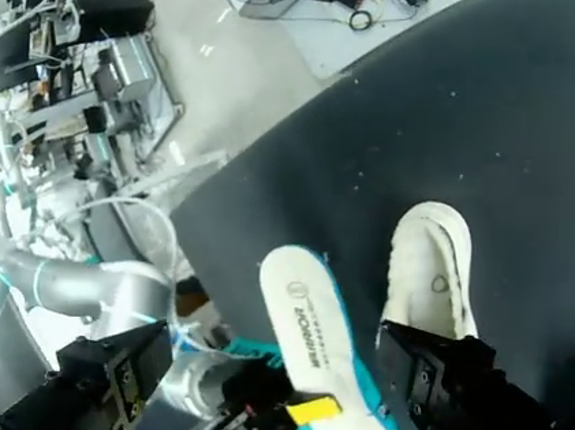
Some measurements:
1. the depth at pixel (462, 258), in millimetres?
Somewhere near 229 millimetres.
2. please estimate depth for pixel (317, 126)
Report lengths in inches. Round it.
Its depth is about 13 inches.
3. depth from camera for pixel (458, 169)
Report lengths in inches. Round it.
It's roughly 9 inches from the lens.
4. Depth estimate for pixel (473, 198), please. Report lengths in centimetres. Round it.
That's 24 centimetres.
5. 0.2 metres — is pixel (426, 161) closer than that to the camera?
no
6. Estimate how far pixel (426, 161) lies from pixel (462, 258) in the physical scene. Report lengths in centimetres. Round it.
Roughly 10 centimetres in a straight line.
